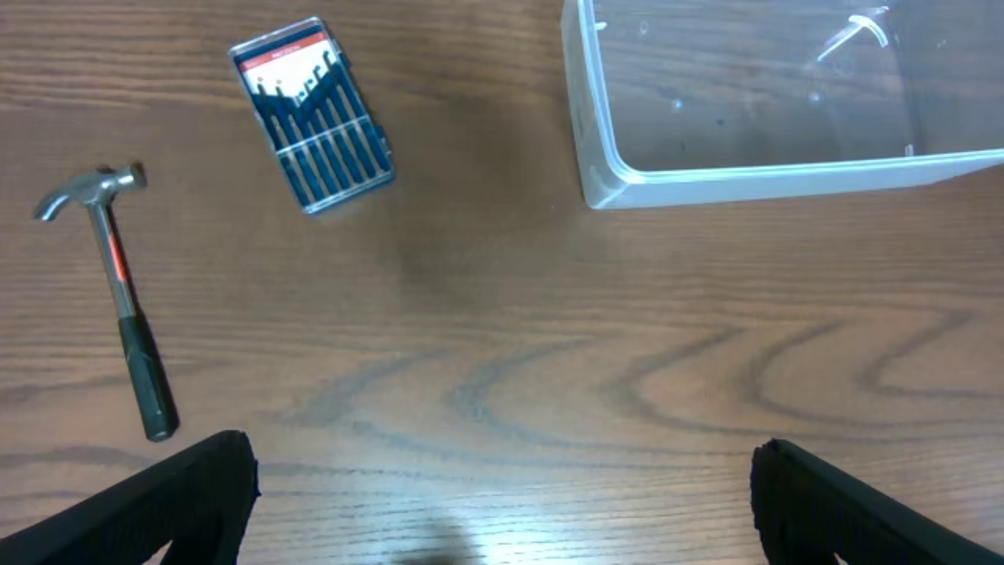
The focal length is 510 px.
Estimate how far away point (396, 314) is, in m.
0.352
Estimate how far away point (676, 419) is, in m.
0.362
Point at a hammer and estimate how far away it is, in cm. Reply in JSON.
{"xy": [91, 189], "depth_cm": 33.7}
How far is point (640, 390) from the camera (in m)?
0.363
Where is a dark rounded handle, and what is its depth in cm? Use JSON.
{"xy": [159, 413], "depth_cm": 31.9}
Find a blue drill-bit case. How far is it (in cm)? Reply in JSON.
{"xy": [322, 131], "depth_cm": 35.8}
